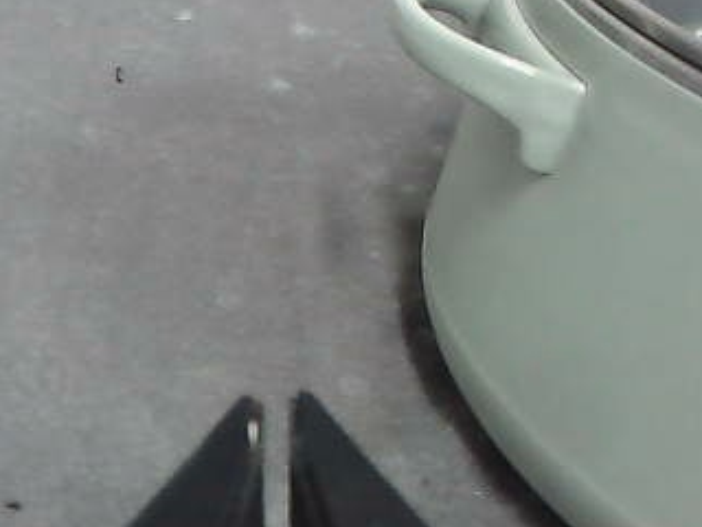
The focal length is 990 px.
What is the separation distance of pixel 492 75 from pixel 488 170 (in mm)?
42

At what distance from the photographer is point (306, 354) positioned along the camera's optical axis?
327mm

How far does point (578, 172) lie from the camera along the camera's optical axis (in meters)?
0.236

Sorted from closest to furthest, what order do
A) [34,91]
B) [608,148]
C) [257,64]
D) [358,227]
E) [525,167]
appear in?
[608,148] < [525,167] < [358,227] < [34,91] < [257,64]

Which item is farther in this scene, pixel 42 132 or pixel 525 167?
pixel 42 132

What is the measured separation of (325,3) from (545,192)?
0.376m

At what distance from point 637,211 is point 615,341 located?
32 millimetres

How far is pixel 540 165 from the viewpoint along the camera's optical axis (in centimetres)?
24.5

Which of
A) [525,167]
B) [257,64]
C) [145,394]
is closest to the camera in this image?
[525,167]

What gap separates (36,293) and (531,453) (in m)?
0.164

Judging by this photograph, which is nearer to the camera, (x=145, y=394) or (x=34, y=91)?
(x=145, y=394)

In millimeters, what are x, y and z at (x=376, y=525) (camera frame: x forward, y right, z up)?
(97, 2, -25)

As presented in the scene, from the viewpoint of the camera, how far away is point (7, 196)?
362 mm

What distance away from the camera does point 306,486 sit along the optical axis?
0.105 metres

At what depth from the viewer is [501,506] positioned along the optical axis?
0.958 ft

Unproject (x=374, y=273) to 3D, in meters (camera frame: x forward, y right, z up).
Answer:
(0.373, 0.009, -0.004)

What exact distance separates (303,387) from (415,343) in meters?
0.048

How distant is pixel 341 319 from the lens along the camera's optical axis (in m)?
0.346

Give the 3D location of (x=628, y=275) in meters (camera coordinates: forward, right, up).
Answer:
(0.230, 0.062, -0.002)

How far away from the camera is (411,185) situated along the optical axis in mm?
430

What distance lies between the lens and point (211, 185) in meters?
0.397

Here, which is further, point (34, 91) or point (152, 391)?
point (34, 91)

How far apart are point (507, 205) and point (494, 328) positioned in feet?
0.112
